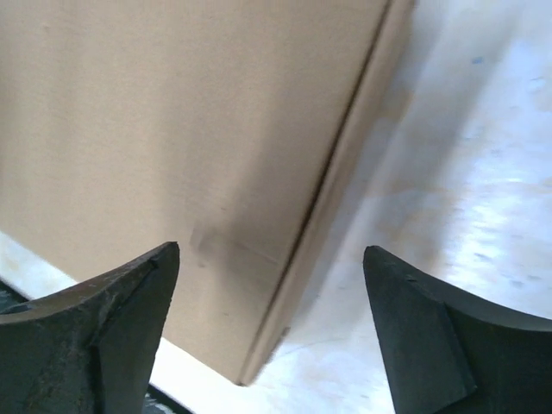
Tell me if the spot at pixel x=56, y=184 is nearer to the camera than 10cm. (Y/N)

N

